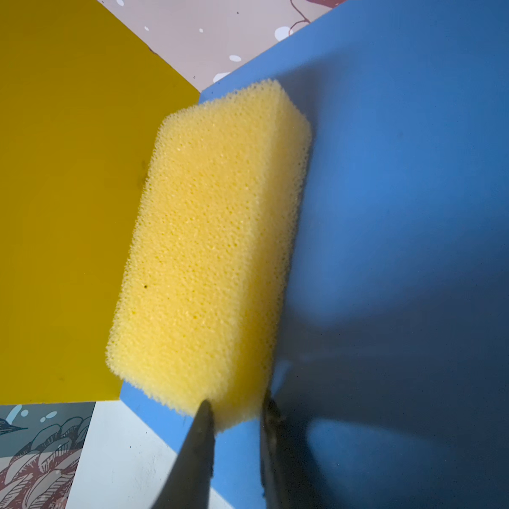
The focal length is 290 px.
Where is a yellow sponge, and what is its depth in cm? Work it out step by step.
Position in the image: (193, 334)
Opposite edges: (179, 411), (243, 89)
Apparent size = sqrt((243 - 179)^2 + (411 - 89)^2) = 328 px
Real size: about 11.1 cm
Distance = focal length * real size / apparent size = 290 * 11.1 / 328 = 9.8 cm
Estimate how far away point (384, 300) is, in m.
0.083
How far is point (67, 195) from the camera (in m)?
0.150
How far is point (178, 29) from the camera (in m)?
0.328
